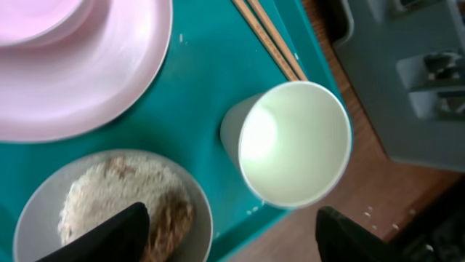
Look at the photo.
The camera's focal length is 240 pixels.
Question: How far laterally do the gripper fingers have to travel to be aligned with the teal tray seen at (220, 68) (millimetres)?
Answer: Left 11 millimetres

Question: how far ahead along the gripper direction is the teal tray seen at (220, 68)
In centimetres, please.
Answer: Approx. 14.2 centimetres

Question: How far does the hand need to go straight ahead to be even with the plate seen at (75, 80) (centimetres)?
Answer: Approx. 10.2 centimetres

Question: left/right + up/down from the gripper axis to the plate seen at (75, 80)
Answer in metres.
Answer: Left 0.117 metres, up 0.030 metres

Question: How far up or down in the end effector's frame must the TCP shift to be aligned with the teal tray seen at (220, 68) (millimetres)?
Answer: Up 30 millimetres

